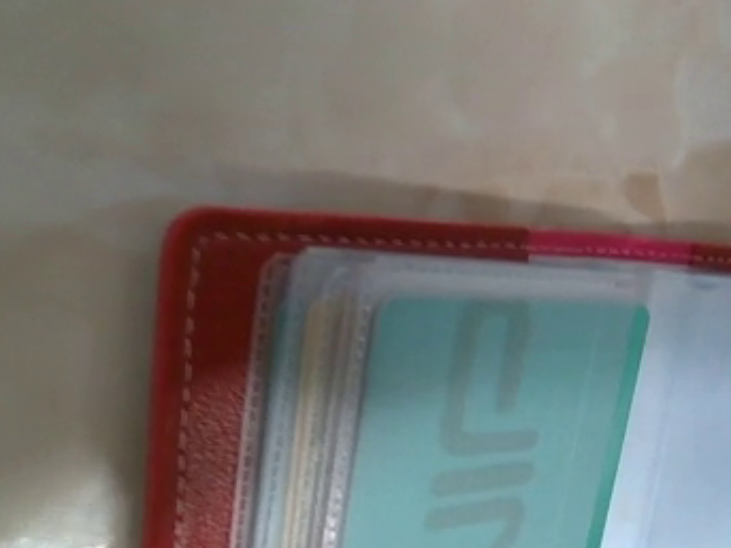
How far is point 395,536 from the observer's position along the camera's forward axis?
125mm

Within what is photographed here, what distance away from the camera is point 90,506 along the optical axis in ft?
0.365

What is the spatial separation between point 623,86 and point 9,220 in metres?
0.098

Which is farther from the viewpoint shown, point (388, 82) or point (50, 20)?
point (388, 82)

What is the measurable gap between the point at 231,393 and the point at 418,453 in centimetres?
3.1

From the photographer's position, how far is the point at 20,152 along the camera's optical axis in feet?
0.328

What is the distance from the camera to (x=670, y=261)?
0.497 ft

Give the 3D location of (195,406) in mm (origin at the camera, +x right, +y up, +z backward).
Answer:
(-21, -17, -109)

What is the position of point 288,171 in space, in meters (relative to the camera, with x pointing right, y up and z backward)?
(-0.010, 0.014, -0.116)

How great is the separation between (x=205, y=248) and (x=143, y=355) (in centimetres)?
1.7

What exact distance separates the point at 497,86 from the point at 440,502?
65 mm

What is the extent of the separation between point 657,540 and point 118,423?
0.104 meters

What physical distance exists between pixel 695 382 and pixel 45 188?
111mm

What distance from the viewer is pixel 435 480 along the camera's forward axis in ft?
0.417

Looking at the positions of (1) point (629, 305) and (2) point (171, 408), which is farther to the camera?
(1) point (629, 305)

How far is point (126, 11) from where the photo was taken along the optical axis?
103mm

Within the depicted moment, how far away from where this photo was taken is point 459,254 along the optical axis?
0.125 metres

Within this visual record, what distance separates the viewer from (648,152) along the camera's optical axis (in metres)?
0.149

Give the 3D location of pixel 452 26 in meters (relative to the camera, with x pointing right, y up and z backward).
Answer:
(0.013, 0.036, -0.124)

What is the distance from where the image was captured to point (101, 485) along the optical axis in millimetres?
111
